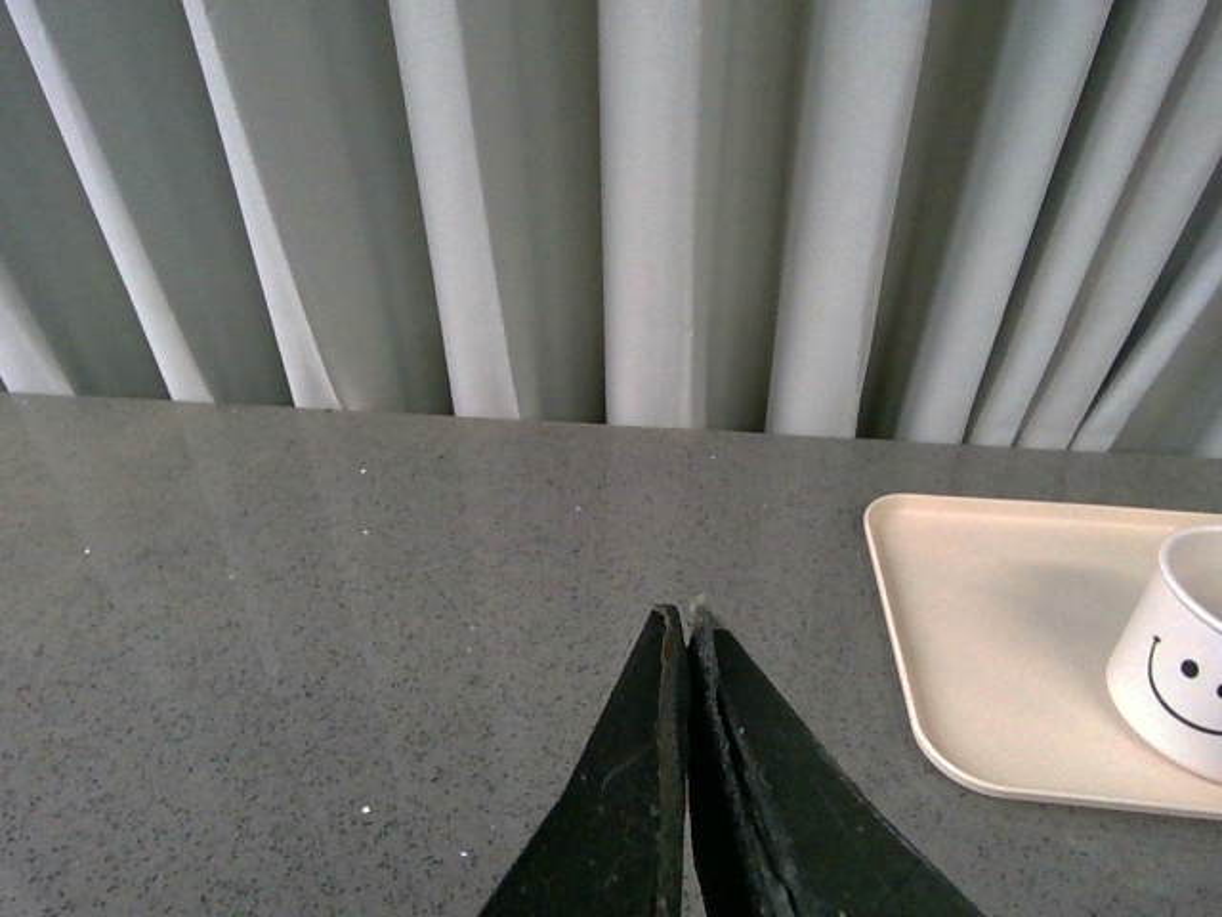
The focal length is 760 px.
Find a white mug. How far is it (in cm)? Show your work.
Location: (1165, 667)
Edge pixels: (1163, 543), (1163, 753)
Apparent size = 753 - 543 = 210 px
Actual size ≈ 9.9 cm
Depth = focal length · actual size / apparent size = 760 · 9.9 / 210 = 35.8 cm
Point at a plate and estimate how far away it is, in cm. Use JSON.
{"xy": [1012, 597], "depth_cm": 45.4}
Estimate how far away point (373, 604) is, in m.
0.449
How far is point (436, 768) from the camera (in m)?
0.355
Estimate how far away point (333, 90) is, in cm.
50.6
